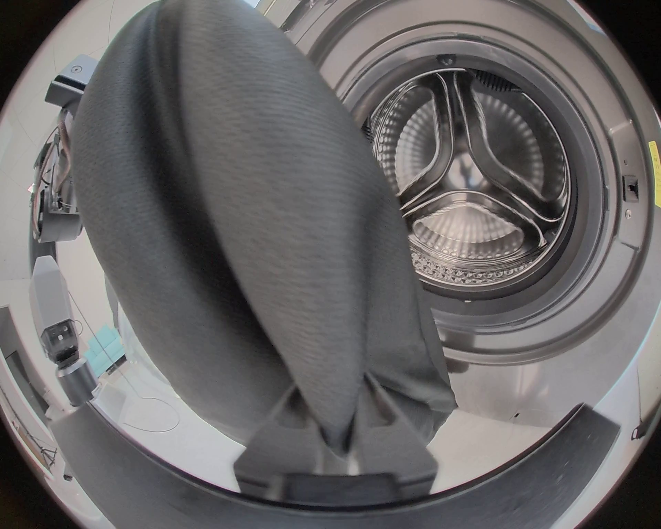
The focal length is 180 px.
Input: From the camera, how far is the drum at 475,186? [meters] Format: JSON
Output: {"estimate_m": 0.316}
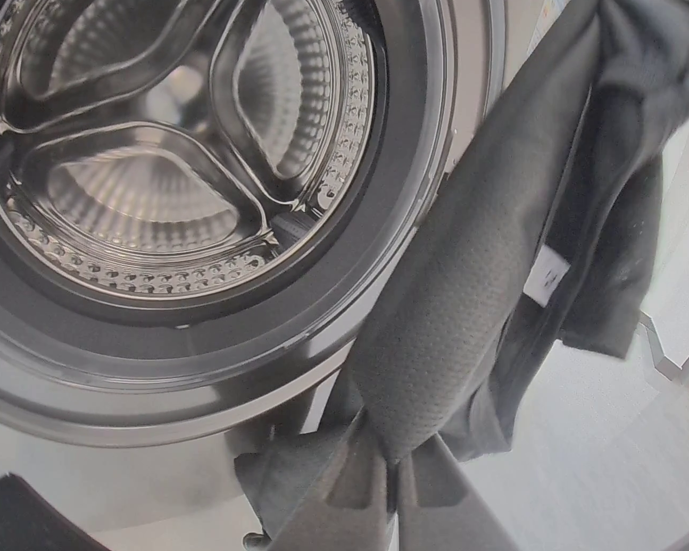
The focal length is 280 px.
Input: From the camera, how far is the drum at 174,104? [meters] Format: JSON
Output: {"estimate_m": 0.294}
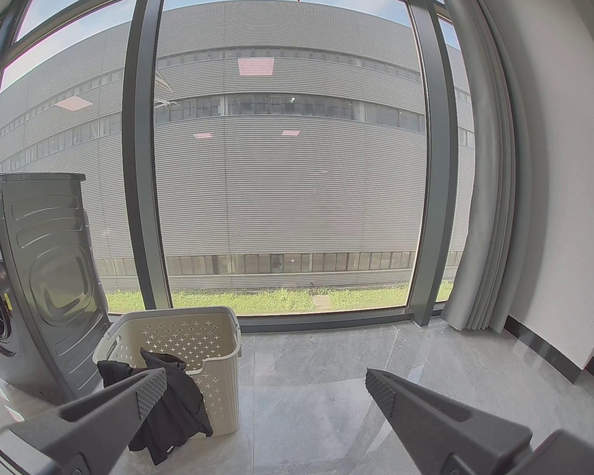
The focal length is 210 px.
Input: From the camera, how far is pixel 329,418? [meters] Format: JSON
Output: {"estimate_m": 0.578}
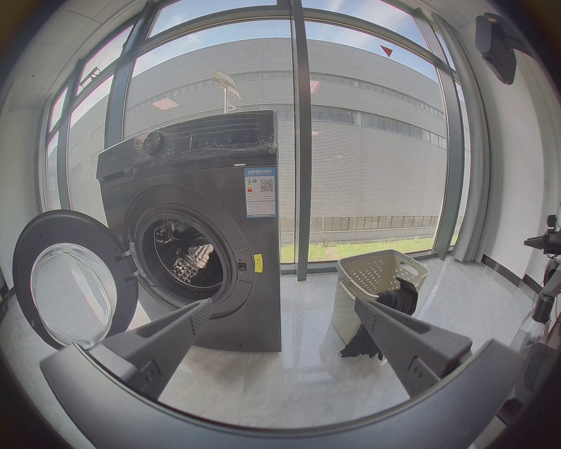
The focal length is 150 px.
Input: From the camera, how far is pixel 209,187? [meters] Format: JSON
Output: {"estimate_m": 0.322}
